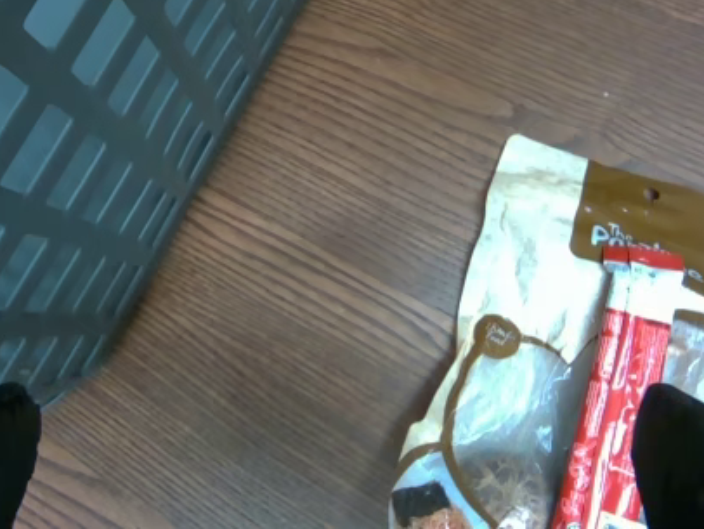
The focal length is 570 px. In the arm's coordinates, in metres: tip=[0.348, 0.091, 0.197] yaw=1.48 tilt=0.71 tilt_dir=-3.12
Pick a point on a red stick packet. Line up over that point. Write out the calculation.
Red stick packet: pixel (599, 500)
Spot straight below the gripper: (361, 382)
Error right in the image ≈ 0.101 m
Error up in the image ≈ -0.045 m
Image right, in the arm's axes = (cos(yaw), sin(yaw)) = (cos(1.48), sin(1.48)) = (0.091, 0.996)
Image up, in the arm's axes = (-sin(yaw), cos(yaw)) = (-0.996, 0.091)
Move = error right × image right + error up × image up = 0.101 × (0.091, 0.996) + (-0.045) × (-0.996, 0.091) = (0.054, 0.097) m
Target = tip + move = (0.348, 0.091) + (0.054, 0.097) = (0.402, 0.188) m
Length of the move = √(0.054² + 0.097²) = 0.111 m
Lined up to begin with (within 0.02 m)? 0.111 ≥ 0.02, so no
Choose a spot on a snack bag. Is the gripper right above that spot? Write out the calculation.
Snack bag: pixel (569, 207)
Spot straight below the gripper: (361, 382)
Error right in the image ≈ 0.108 m
Error up in the image ≈ 0.089 m
Image right, in the arm's axes = (cos(yaw), sin(yaw)) = (cos(1.48), sin(1.48)) = (0.091, 0.996)
Image up, in the arm's axes = (-sin(yaw), cos(yaw)) = (-0.996, 0.091)
Move = error right × image right + error up × image up = 0.108 × (0.091, 0.996) + 0.089 × (-0.996, 0.091) = (-0.079, 0.116) m
Target = tip + move = (0.348, 0.091) + (-0.079, 0.116) = (0.269, 0.207) m
Length of the move = √((-0.079)² + 0.116²) = 0.140 m
Lined up (within 0.02 m)? 0.140 ≥ 0.02, so no
